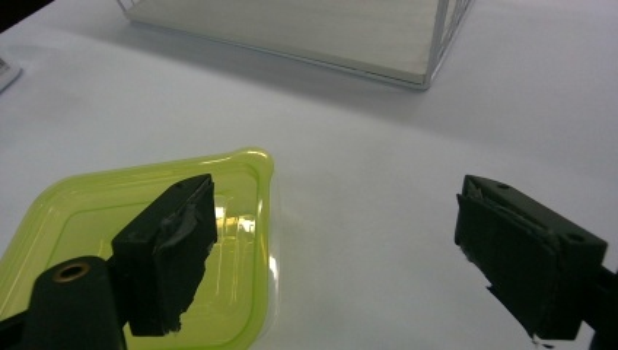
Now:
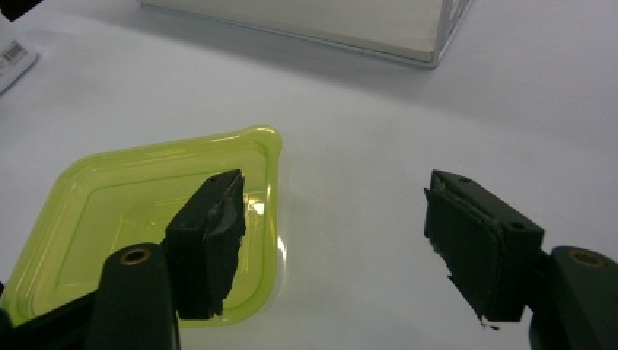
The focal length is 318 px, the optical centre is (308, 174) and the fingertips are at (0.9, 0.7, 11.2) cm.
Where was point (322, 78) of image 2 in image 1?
[314, 98]
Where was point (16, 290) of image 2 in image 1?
out of view
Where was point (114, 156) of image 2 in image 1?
[96, 178]
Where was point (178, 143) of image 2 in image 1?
[165, 165]
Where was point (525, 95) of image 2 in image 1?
[519, 118]
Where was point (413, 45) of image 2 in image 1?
[405, 68]
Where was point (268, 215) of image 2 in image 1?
[259, 237]
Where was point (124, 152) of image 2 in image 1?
[107, 174]
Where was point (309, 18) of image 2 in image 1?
[301, 38]
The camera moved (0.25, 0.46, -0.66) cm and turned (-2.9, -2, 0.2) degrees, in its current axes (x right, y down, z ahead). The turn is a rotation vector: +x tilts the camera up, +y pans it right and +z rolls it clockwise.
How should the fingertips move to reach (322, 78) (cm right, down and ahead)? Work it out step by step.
Same point in image 1: (314, 98)
Lens distortion: small
Without the rotation = (314, 98) rotated by (2.9, 2, -0.2) degrees = (325, 81)
Shift in x = 325 - 322 = 3 px, too small to triangulate
Estimated depth ≈ 28.2 cm
Right of the camera = (x - centre x) * depth / focal length = (322 - 308) * 28.2 / 318 = 1.2 cm
Down from the camera = (y - centre y) * depth / focal length = (78 - 174) * 28.2 / 318 = -8.5 cm
Offset = (right, down, depth) - fingertips = (1.2, -8.5, 28.2) - (0.9, 0.7, 11.2) = (0.3, -9.2, 17.0) cm
Would the fingertips close on that exact spot? no
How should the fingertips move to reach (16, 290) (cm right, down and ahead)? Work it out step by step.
Same point in image 1: out of view, so can't triangulate
Estimated depth ≈ 16.9 cm
Right of the camera = (x - centre x) * depth / focal length = (16 - 308) * 16.9 / 318 = -15.5 cm
Down from the camera = (y - centre y) * depth / focal length = (290 - 174) * 16.9 / 318 = 6.2 cm
Offset = (right, down, depth) - fingertips = (-15.5, 6.2, 16.9) - (0.9, 0.7, 11.2) = (-16.4, 5.5, 5.7) cm
Would the fingertips close on that exact spot? no
